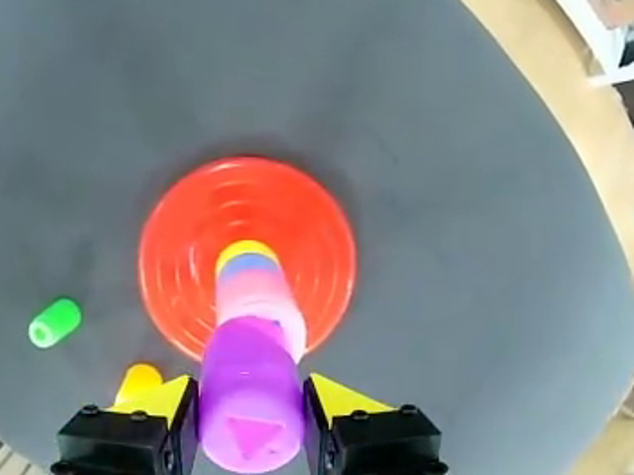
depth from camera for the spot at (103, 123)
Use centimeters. around 26.4 centimeters
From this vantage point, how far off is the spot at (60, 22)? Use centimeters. around 24.1 centimeters
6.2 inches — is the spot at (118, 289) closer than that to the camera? no
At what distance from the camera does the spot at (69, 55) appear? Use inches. around 9.8 inches
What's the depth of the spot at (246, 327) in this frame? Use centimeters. around 14.0 centimeters
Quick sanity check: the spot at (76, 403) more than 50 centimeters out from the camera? no
